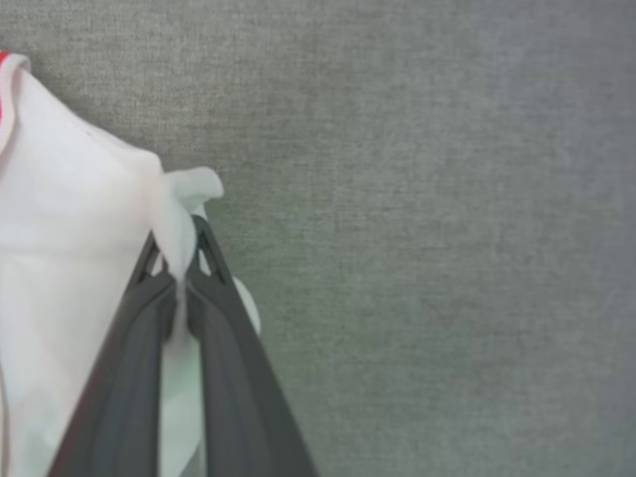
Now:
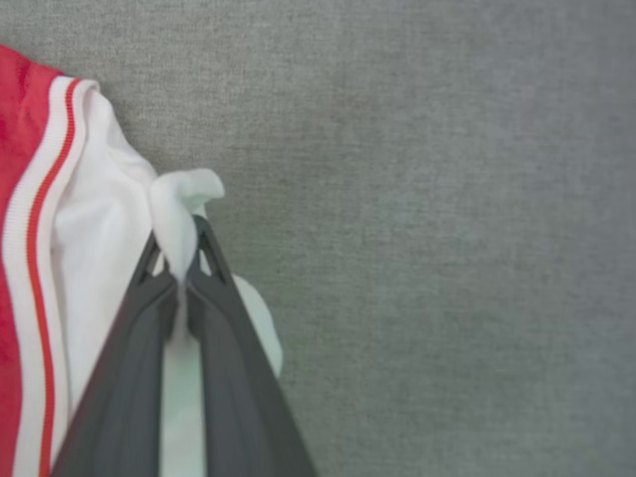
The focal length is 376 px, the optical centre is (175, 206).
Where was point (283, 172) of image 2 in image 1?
[248, 153]
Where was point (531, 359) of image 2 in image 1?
[510, 344]
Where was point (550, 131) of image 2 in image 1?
[538, 99]
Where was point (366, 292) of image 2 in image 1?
[340, 282]
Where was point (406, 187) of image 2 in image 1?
[383, 166]
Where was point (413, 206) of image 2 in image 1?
[390, 186]
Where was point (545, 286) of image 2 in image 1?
[527, 268]
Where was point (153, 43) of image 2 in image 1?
[92, 3]
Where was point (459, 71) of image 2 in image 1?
[442, 32]
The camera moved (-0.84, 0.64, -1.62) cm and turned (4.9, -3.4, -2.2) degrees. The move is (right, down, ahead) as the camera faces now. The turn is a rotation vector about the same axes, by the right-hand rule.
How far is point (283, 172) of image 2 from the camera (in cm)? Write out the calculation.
Same point in image 1: (248, 153)
Lens distortion: small
Without the rotation = (248, 153) rotated by (-4.9, 3.4, 2.2) degrees = (272, 188)
Parallax in y = 188 − 172 = 16 px
Pixels from centre = 188 − 206 = -18 px
Depth = (focal length × move down − pixels from centre × move ahead) / parallax = (376 × 0.64 − (-18) × (-1.62)) / 16 = (240.64 − 29.16) / 16 = 211.48 / 16 = 13.2 cm
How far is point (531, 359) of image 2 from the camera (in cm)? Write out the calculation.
Same point in image 1: (510, 344)
Lens distortion: too large to triangulate
Depth ≈ 12.4 cm
